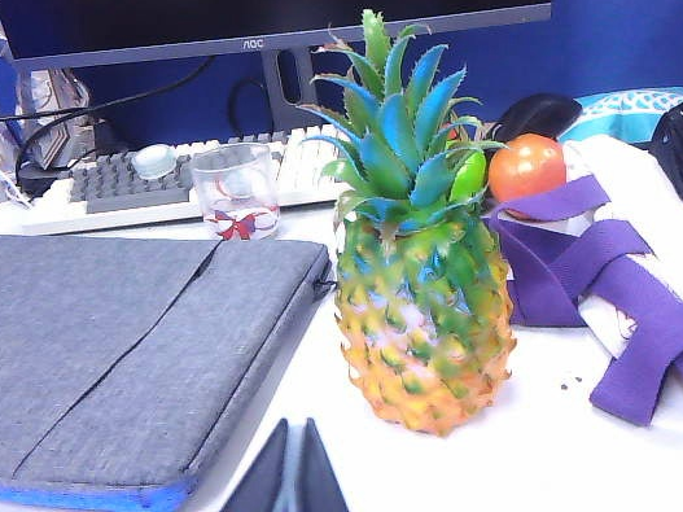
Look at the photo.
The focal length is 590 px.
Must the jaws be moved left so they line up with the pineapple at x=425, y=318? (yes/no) no
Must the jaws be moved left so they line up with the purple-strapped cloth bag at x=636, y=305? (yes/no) no
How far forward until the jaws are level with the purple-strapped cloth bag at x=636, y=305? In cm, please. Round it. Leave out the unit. 20
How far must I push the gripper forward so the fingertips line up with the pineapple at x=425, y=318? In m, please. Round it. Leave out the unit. 0.16
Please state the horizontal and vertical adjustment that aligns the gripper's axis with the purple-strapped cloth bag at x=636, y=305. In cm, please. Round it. right: 17 and down: 15
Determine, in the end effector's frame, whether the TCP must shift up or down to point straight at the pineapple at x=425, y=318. down
